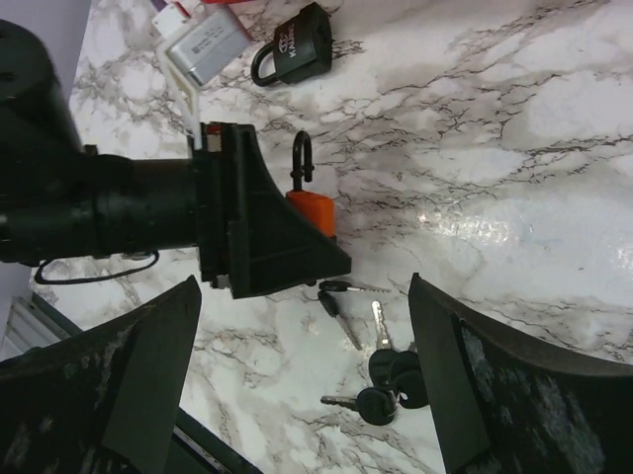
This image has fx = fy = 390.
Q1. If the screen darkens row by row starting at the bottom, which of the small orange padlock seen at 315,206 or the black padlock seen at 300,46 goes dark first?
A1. The small orange padlock

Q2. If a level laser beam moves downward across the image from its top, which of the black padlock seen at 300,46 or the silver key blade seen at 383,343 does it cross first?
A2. The black padlock

